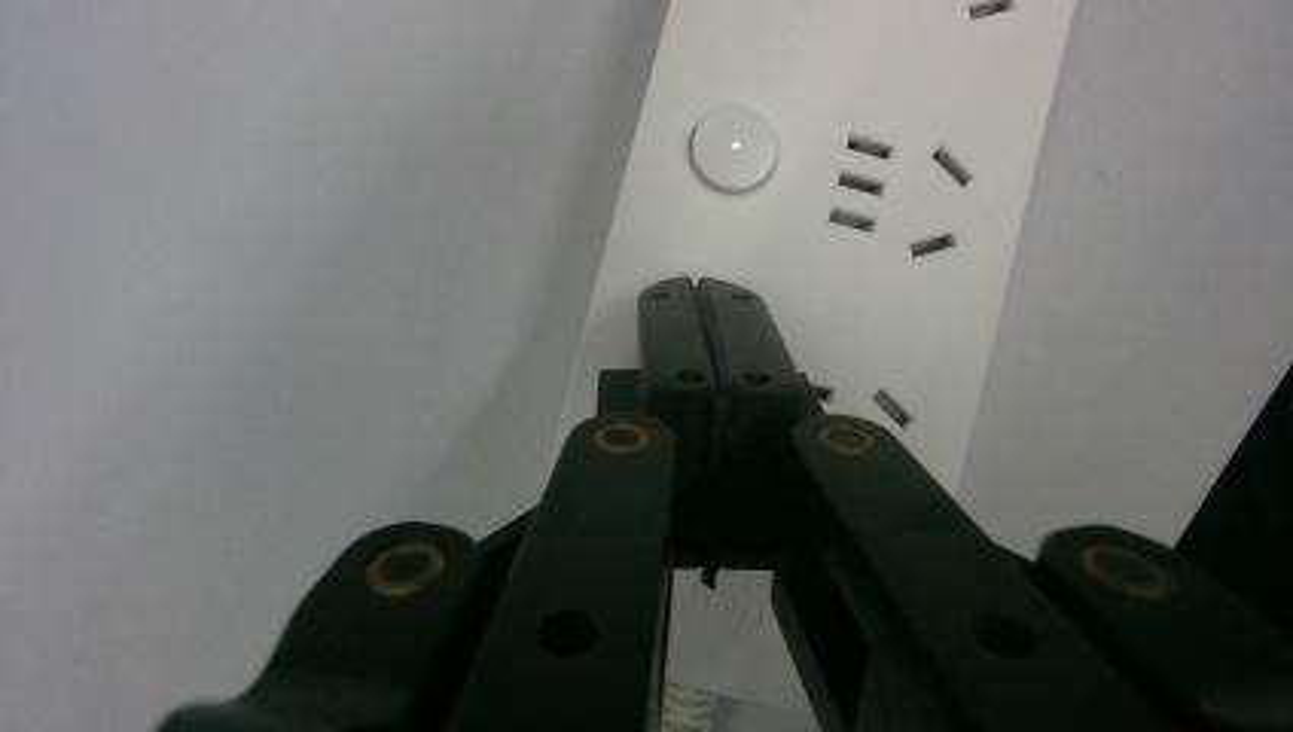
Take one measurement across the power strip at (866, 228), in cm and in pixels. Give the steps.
True size ≈ 6.7 cm
Edges: (628, 171), (1010, 263)
Apparent size = √((1010 - 628)² + (263 - 171)²) = 393 px
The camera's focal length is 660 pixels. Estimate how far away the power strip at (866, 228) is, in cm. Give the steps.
Depth = focal length · true size / apparent size = 660 · 6.7 / 393 = 11.3 cm
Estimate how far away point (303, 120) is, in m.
0.141
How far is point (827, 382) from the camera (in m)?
0.112
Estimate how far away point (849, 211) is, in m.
0.112
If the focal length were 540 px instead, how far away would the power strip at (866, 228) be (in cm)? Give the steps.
Depth = focal length · true size / apparent size = 540 · 6.7 / 393 = 9.2 cm
